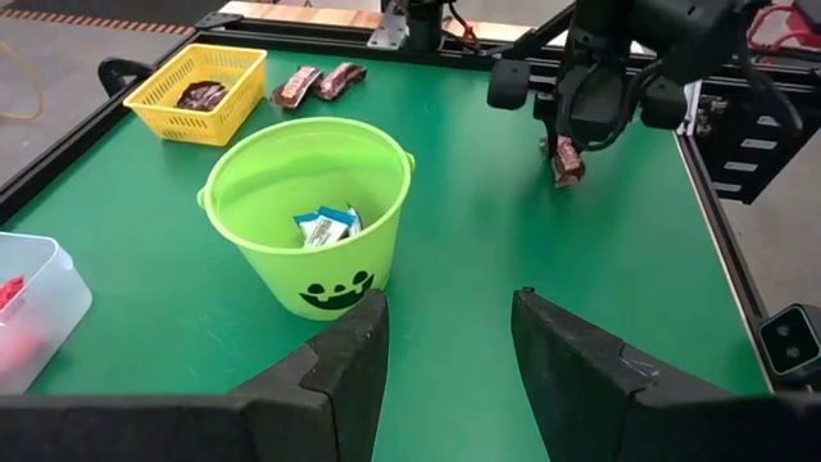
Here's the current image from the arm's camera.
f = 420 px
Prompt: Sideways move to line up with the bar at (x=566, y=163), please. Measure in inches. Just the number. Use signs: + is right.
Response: 6.0

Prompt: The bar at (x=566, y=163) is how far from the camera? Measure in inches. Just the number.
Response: 17.5

